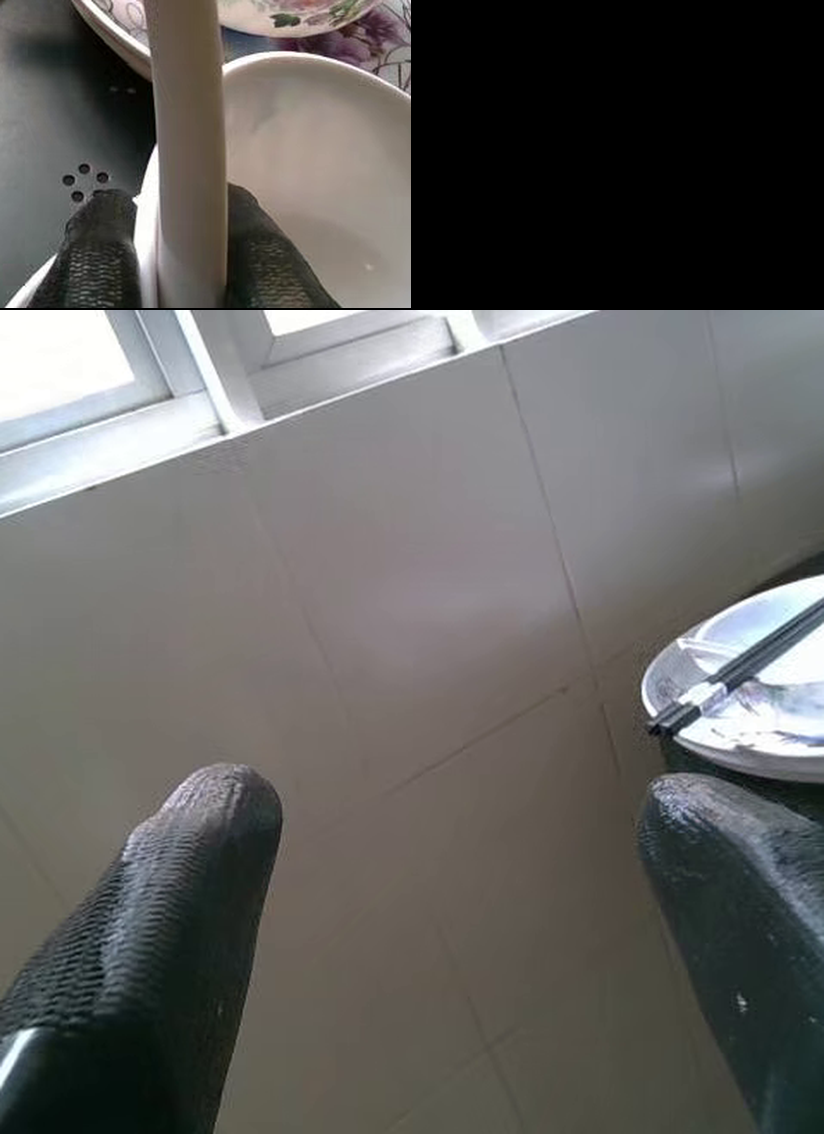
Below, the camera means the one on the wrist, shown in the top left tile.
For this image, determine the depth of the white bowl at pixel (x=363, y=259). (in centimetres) Looks like 16.8 cm.
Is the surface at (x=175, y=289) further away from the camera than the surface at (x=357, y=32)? Nope.
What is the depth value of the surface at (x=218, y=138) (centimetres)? About 6.6 cm.
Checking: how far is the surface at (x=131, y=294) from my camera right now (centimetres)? The camera is 6.5 cm from the surface at (x=131, y=294).
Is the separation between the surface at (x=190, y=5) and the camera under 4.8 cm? Nope.
